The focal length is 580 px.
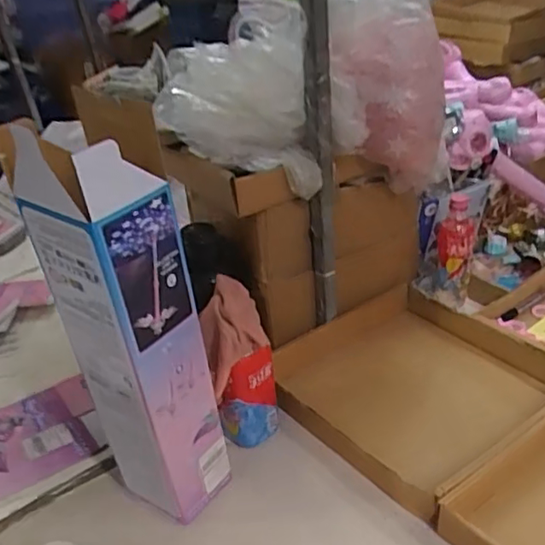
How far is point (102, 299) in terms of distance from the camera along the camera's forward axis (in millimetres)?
559

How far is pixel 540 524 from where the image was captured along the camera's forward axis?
644 millimetres

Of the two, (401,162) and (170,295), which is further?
(401,162)

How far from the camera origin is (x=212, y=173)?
87.9 centimetres

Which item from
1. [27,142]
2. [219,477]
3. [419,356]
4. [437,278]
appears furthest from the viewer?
[437,278]

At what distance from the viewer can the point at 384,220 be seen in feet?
3.392

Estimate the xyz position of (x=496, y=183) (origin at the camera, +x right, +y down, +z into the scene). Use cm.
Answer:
(46.4, -17.3, 124.2)

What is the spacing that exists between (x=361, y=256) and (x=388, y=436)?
31.6cm

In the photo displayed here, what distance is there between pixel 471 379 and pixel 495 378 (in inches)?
1.42

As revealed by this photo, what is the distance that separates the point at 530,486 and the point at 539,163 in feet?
3.402

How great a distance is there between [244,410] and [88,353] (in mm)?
236

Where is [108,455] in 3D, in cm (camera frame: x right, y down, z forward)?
(-23.8, 26.8, 82.7)

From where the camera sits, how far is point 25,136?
534 millimetres

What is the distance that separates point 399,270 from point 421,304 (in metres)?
0.075

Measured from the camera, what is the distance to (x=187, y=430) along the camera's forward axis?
26.24 inches

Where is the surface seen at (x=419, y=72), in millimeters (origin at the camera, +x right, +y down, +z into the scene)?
(201, -255, 854)

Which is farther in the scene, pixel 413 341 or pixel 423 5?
pixel 413 341

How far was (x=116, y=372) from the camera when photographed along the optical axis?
61.1 centimetres

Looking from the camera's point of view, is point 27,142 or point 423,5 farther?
point 423,5

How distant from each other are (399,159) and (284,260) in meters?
0.229

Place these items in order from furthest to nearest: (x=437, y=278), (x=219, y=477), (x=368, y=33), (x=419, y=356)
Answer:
(x=437, y=278) > (x=419, y=356) > (x=368, y=33) > (x=219, y=477)

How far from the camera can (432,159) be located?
3.178ft

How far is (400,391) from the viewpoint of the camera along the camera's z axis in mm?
931
